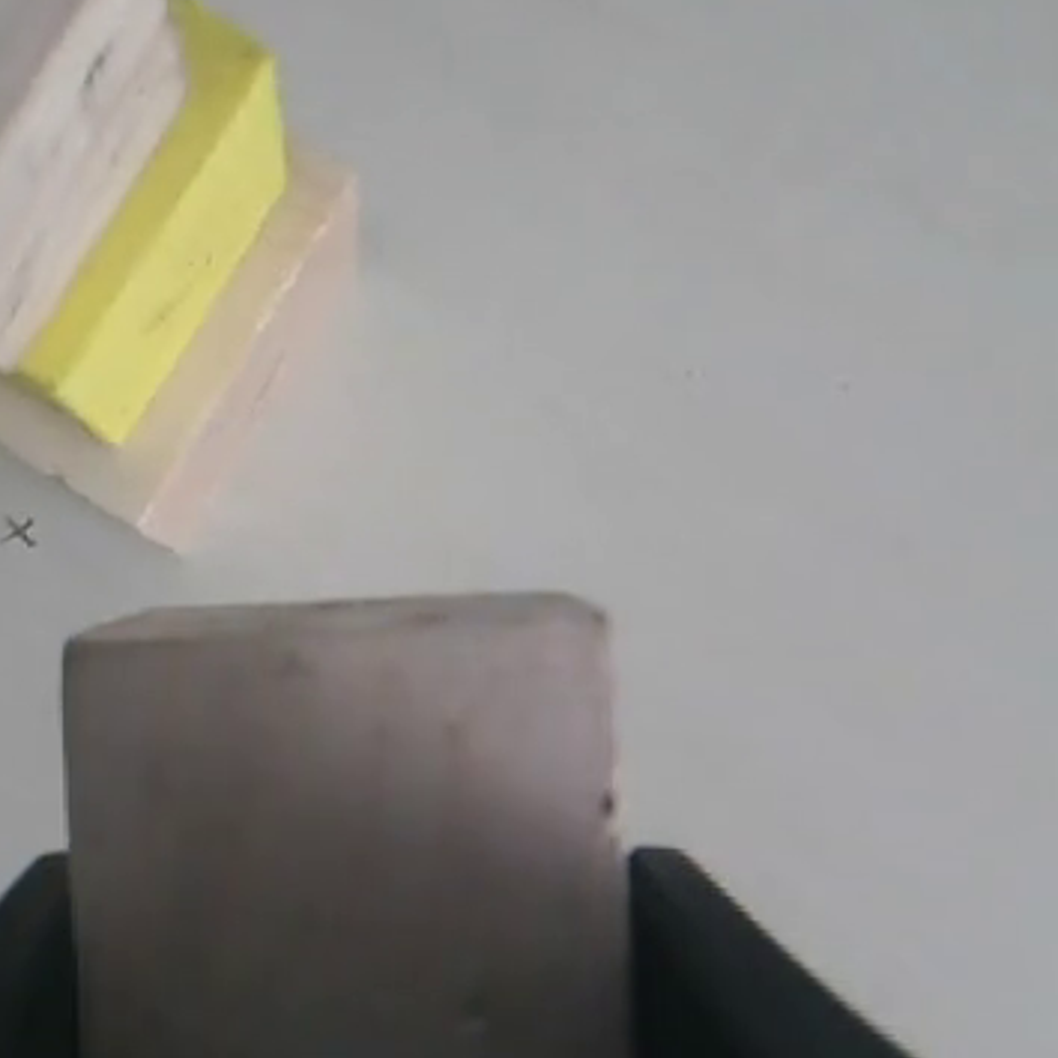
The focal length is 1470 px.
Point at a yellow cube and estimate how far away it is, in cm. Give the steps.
Position in the image: (189, 219)
Edges: (93, 429), (248, 37)
Size in pixels = √((248 - 93)² + (429 - 37)²) = 422 px
Actual size ≈ 7.0 cm
Distance = focal length · actual size / size in pixels = 1470 · 7.0 / 422 = 24.4 cm
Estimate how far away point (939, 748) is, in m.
0.353
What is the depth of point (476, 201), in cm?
36.1
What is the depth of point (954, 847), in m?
0.351
